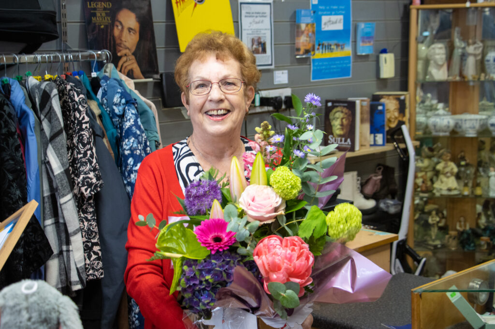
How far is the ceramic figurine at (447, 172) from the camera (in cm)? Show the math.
Edges: (444, 149), (446, 194)
Physical size ~ 35.5 cm
Size in pixels = sqrt((446 - 444)**2 + (194 - 149)**2) = 45 px
Focal length ~ 460 px
Distance from the camera = focal length * physical size / size in pixels = 460 * 35.5 / 45 = 362.9 cm
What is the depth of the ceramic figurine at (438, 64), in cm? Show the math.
Edges: (436, 42), (436, 80)
Physical size ~ 29.5 cm
Size in pixels = 80 - 42 = 38 px
Distance from the camera = focal length * physical size / size in pixels = 460 * 29.5 / 38 = 357.1 cm
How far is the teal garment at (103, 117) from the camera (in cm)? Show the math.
Edges: (78, 72), (119, 165)
Physical size ~ 42.1 cm
Size in pixels = sqrt((119 - 78)**2 + (165 - 72)**2) = 102 px
Distance from the camera = focal length * physical size / size in pixels = 460 * 42.1 / 102 = 189.9 cm
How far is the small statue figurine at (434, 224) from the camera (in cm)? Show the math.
Edges: (436, 210), (431, 239)
Physical size ~ 23.7 cm
Size in pixels = sqrt((436 - 431)**2 + (239 - 210)**2) = 29 px
Distance from the camera = focal length * physical size / size in pixels = 460 * 23.7 / 29 = 375.9 cm
